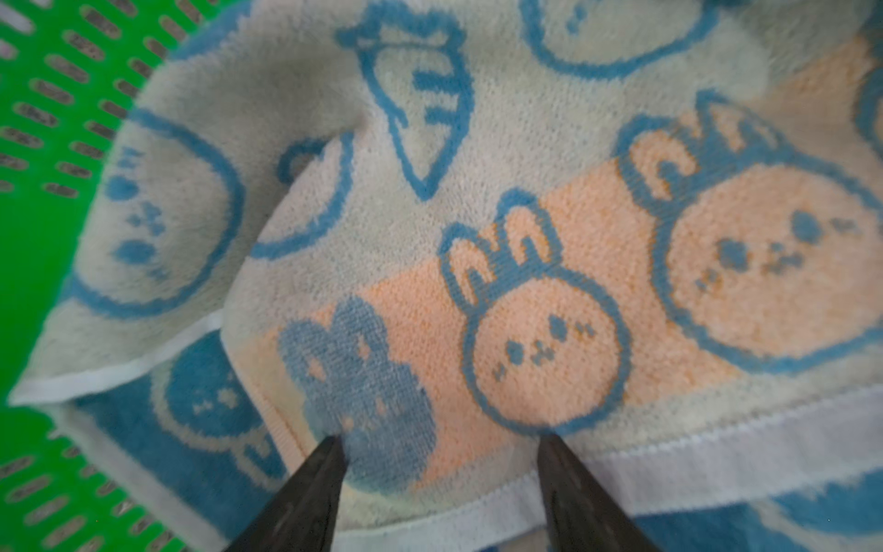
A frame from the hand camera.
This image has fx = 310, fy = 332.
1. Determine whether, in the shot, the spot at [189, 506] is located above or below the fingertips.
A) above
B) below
B) below
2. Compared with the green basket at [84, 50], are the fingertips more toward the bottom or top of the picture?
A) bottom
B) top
A) bottom
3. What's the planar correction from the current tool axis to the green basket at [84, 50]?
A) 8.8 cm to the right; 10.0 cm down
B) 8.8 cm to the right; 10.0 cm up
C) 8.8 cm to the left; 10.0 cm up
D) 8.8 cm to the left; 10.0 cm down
C) 8.8 cm to the left; 10.0 cm up
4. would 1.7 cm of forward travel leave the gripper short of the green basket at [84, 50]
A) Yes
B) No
A) Yes
